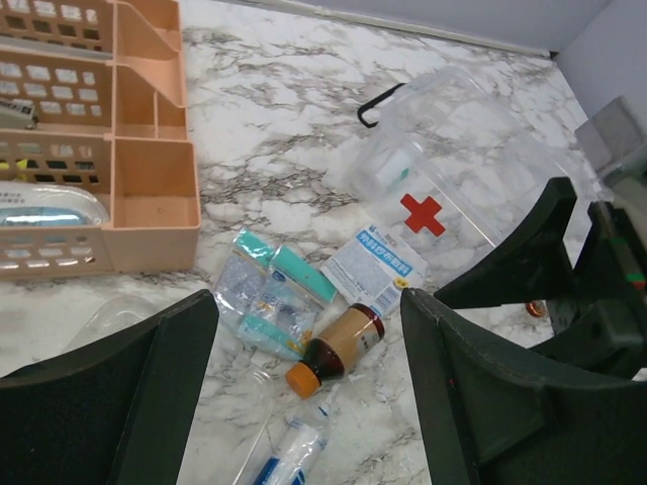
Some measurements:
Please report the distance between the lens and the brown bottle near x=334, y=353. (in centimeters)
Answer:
Approx. 35 cm
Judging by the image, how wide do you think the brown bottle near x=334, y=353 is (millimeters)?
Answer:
Approx. 41 mm
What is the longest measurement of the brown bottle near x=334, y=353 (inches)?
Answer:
Approx. 4 in
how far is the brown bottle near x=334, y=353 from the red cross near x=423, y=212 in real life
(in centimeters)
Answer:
Approx. 18 cm
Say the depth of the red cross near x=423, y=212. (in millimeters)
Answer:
Approx. 423 mm
